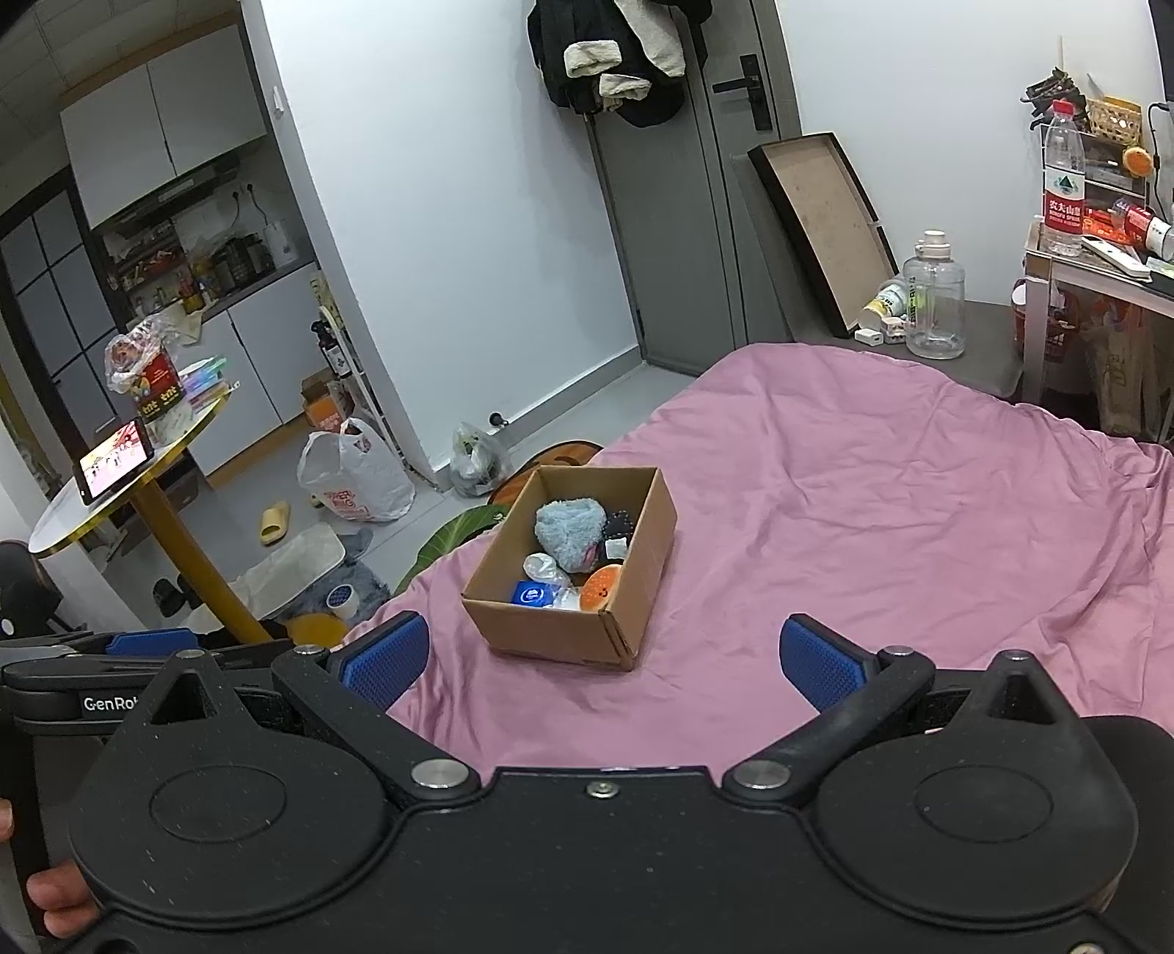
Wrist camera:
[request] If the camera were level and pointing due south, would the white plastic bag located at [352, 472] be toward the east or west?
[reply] east
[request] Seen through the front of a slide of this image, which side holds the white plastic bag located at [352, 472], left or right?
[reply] left
